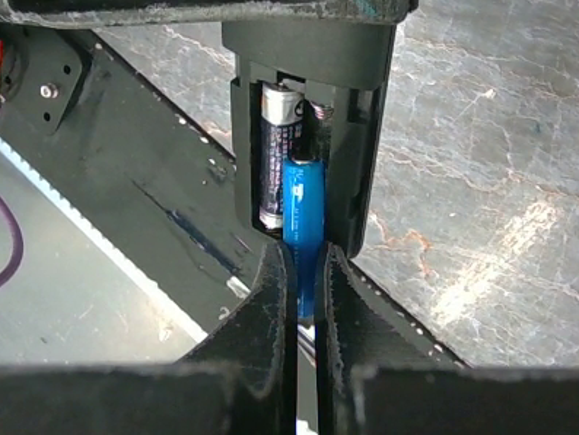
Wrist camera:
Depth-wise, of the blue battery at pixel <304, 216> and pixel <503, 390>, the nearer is pixel <503, 390>.
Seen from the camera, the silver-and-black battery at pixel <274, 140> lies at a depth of 13.5 centimetres.
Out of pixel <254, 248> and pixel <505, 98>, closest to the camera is pixel <505, 98>.
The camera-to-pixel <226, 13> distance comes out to 10.7 centimetres.
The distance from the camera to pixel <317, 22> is 11.1 centimetres.
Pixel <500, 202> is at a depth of 28.7 centimetres.
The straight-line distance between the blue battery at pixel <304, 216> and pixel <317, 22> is 4.5 centimetres.
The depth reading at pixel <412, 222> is 31.2 centimetres.
